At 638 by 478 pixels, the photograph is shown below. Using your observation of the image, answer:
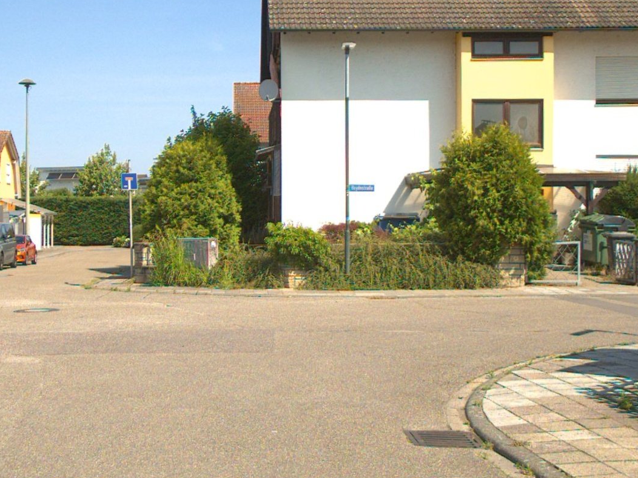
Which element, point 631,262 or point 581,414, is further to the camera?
point 631,262

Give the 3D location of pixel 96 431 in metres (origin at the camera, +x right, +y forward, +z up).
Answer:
(-1.63, 7.09, -1.35)

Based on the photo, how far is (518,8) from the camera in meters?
29.4

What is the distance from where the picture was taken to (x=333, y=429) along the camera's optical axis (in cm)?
739

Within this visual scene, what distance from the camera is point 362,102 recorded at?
95.5 ft

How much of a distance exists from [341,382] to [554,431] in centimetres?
266

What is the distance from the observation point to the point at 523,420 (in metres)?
7.78

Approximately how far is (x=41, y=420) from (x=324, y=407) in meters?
2.31

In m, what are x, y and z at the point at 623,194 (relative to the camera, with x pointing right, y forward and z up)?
(8.53, 28.51, 1.21)

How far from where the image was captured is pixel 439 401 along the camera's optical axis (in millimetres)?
8752

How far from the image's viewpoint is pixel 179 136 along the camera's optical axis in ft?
118

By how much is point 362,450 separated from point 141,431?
1643 mm

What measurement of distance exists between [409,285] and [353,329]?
835 cm

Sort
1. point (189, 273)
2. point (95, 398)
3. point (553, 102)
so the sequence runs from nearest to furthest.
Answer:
point (95, 398) < point (189, 273) < point (553, 102)

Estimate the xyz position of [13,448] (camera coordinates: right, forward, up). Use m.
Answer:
(-2.11, 6.61, -1.37)

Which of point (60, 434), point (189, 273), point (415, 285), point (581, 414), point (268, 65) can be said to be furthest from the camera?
point (268, 65)

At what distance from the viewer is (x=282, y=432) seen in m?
7.19

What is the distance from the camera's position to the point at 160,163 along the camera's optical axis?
29886 mm

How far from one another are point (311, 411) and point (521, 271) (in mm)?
14990

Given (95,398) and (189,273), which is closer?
(95,398)

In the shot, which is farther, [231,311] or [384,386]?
[231,311]

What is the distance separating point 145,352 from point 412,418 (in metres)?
4.38

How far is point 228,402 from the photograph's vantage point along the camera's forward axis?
27.7 feet
